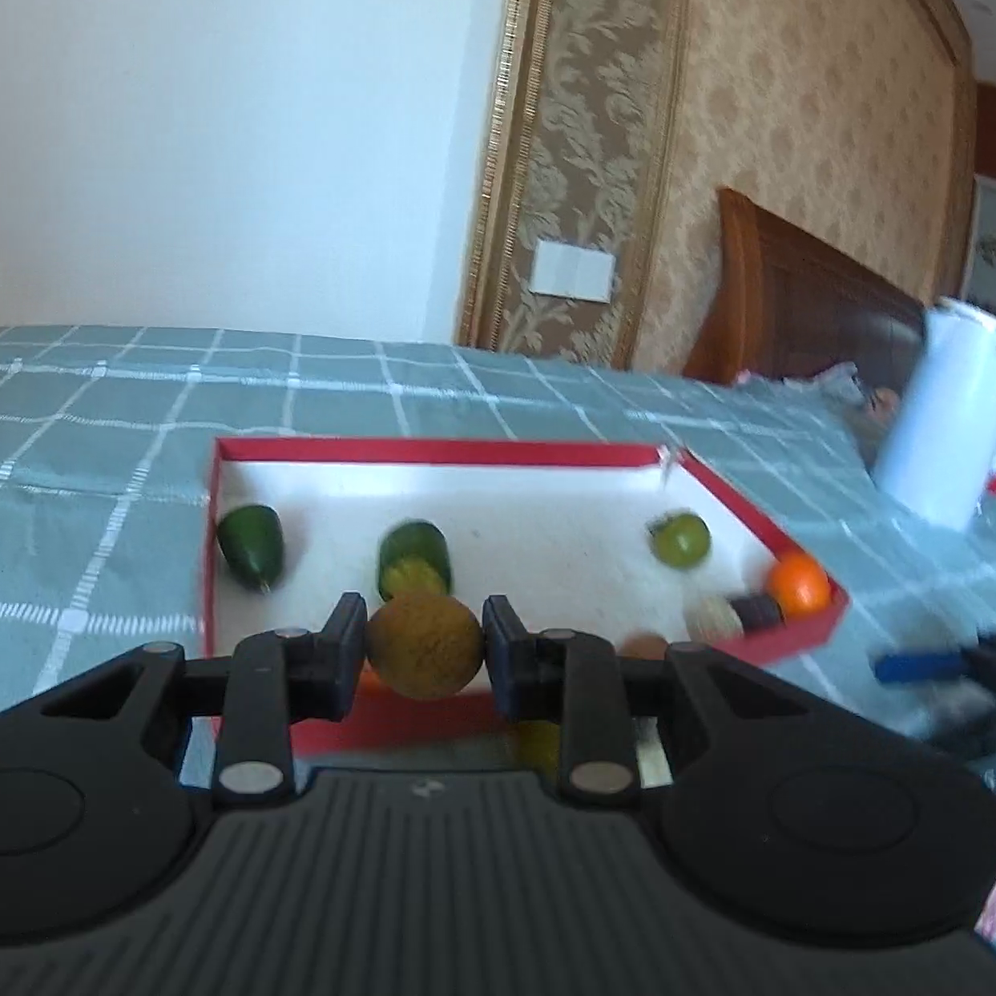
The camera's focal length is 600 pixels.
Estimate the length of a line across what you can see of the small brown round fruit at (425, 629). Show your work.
True span ~ 2.6 cm
Endpoints: (425, 591), (425, 699)
Span in pixels = 699 - 591 = 108 px
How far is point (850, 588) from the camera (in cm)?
33.3
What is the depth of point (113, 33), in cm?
57.7
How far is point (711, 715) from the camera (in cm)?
7.1
